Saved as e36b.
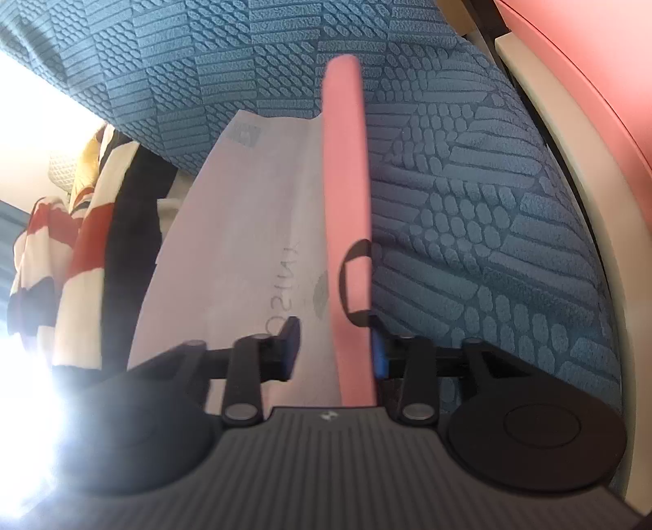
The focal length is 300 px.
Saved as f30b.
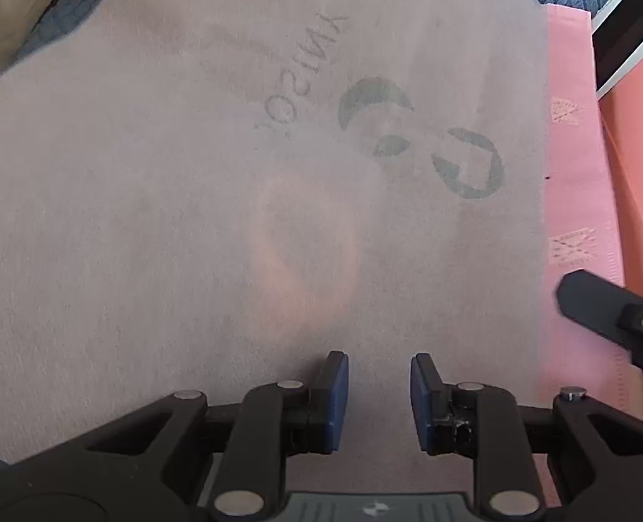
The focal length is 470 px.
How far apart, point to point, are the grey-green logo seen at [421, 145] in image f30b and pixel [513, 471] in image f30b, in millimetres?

about 177mm

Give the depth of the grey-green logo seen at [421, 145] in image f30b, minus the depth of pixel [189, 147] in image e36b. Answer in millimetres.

-74mm

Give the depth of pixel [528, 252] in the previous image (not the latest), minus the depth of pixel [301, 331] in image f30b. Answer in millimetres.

-49mm

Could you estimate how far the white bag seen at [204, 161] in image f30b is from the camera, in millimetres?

about 168mm

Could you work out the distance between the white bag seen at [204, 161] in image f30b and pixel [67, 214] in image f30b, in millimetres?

about 55mm

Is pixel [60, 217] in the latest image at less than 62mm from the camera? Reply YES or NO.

NO

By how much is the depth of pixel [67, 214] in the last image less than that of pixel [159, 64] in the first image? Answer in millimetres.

73mm

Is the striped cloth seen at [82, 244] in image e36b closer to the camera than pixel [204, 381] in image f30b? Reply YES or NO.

NO

